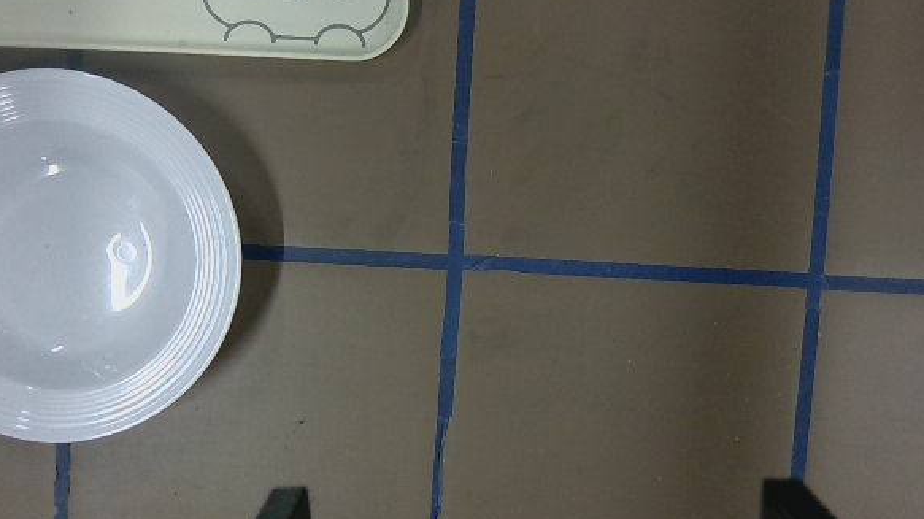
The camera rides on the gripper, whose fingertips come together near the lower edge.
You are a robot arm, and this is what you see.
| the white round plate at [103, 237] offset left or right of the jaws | 9.8 inches to the left. |
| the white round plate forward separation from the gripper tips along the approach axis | 12.1 inches. |
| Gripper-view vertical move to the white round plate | Up. |
